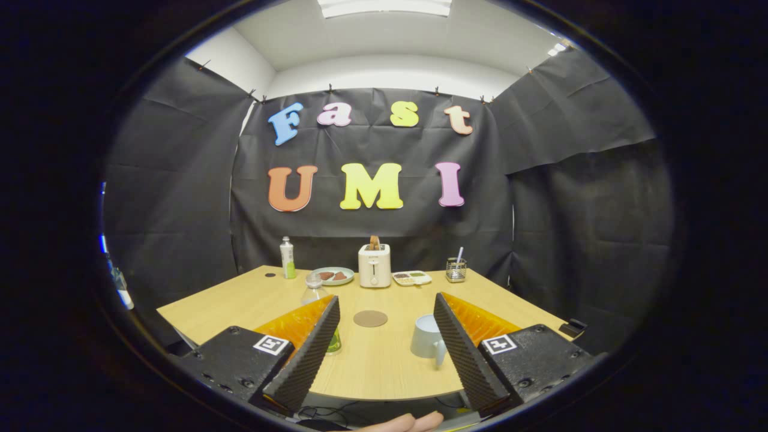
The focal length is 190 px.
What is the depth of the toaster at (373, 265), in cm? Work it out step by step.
Actual span ≈ 12.4 cm
Endpoints: (359, 266), (390, 265)
Apparent span = √((390 - 359)² + (266 - 265)²) = 31 px
Distance from the camera = focal length × actual span / apparent span = 190 × 12.4 / 31 = 76.0 cm
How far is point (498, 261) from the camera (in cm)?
108.0
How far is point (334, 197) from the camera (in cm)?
104.7
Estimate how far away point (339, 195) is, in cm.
105.0
